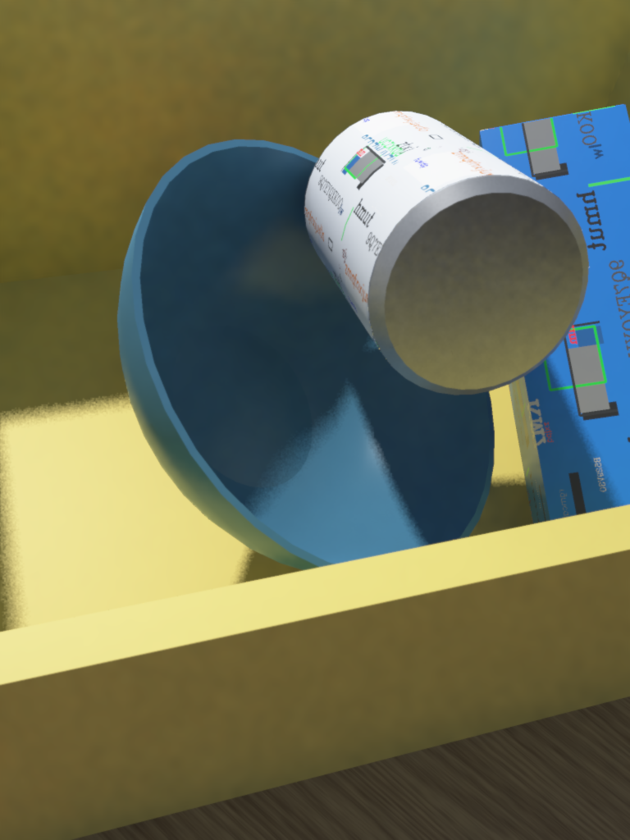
Prompt: Tell me which of the can at (445,252) and the bowl at (283,376) is more distant from the lens.
Response: The bowl

Prompt: What's the camera depth reading for point (577,782)?
Response: 387 mm

Prompt: Estimate depth: point (450,545).
Response: 250 mm

